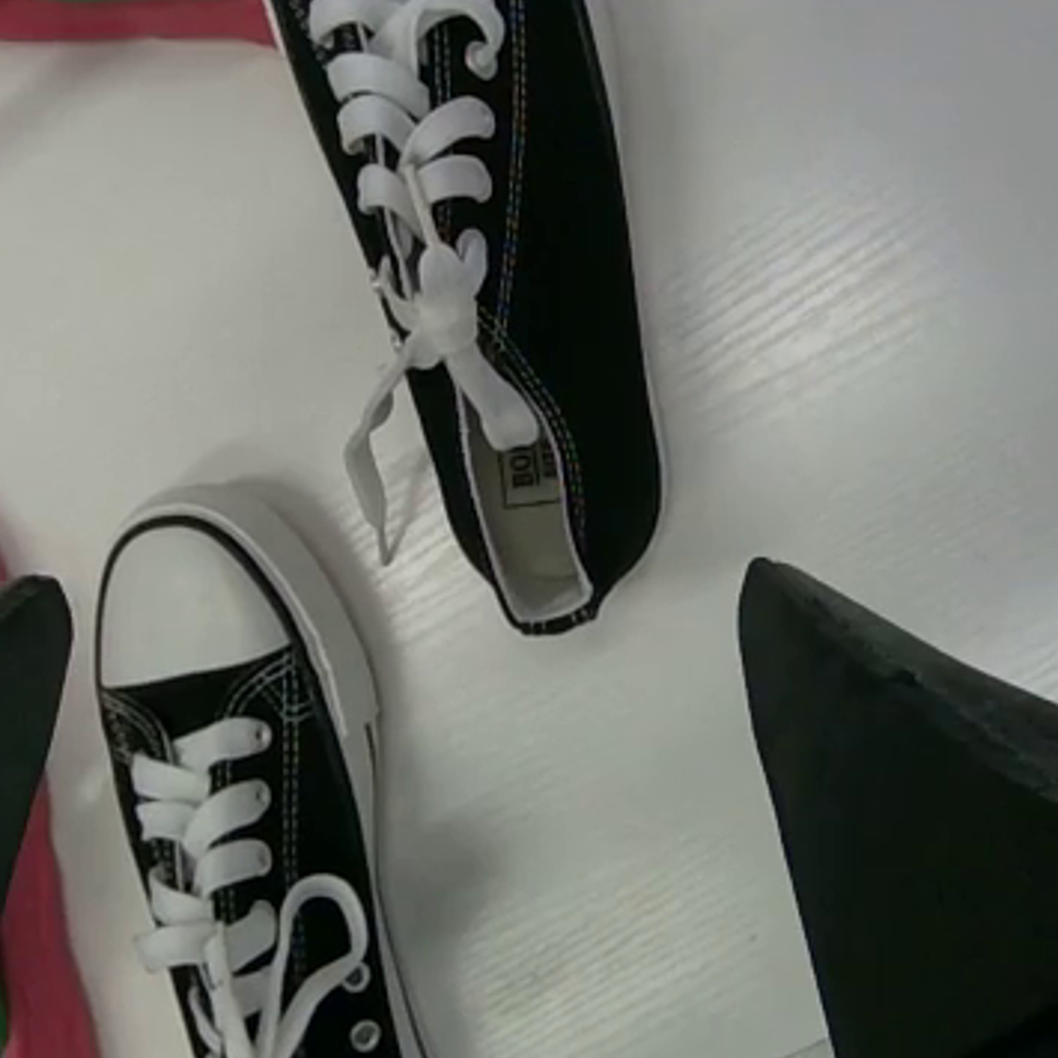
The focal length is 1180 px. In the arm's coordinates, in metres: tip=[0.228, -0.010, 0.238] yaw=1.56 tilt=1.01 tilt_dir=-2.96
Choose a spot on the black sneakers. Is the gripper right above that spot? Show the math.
Black sneakers: at (481, 230)
Where the gripper would land: (606, 582)
Offset right in the image ~ -0.026 m
Offset up in the image ~ 0.088 m
Image right, in the arm's axes = (cos(yaw), sin(yaw)) = (cos(1.56), sin(1.56)) = (0.011, 1.000)
Image up, in the arm's axes = (-sin(yaw), cos(yaw)) = (-1.000, 0.011)
Move = offset right * image right + offset up * image up = -0.026 * (0.011, 1.000) + 0.088 * (-1.000, 0.011) = (-0.088, -0.025) m
New position = tip + move = (0.228, -0.010) + (-0.088, -0.025) = (0.140, -0.035) m
Distance to move = sqrt((-0.088)**2 + (-0.025)**2) = 0.091 m
Lined up (within 0.02 m)? 0.091 >= 0.02, so no
